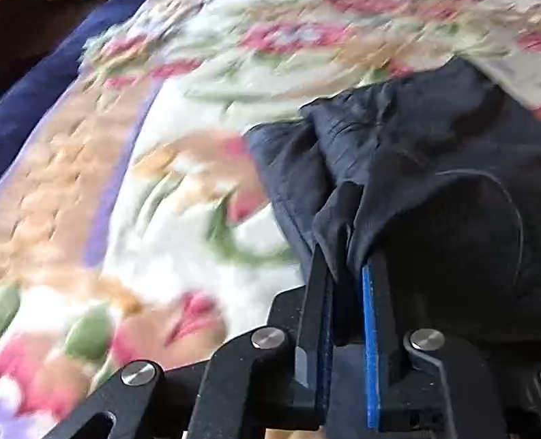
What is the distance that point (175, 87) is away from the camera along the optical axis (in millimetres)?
563

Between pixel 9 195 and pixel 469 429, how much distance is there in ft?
1.519

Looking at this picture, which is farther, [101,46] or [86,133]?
[101,46]

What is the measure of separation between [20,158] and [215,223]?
0.282 m

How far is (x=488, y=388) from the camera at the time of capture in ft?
0.194

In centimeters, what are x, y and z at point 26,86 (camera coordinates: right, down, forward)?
(-41.0, -19.5, 57.9)

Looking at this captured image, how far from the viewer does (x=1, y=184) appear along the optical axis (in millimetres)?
403

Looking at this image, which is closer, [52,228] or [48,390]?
[48,390]

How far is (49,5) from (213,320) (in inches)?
57.09

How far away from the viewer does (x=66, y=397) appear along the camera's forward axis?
0.228 metres

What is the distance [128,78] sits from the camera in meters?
0.597

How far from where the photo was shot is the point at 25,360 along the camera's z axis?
0.807ft

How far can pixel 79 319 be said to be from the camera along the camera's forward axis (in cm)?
27.8

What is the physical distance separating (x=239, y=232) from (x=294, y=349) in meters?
0.271

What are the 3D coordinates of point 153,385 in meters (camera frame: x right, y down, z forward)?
(-0.022, 0.031, 0.071)

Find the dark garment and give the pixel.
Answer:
[466,186]

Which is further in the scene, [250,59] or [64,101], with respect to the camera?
[250,59]

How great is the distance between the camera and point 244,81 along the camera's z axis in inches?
22.36
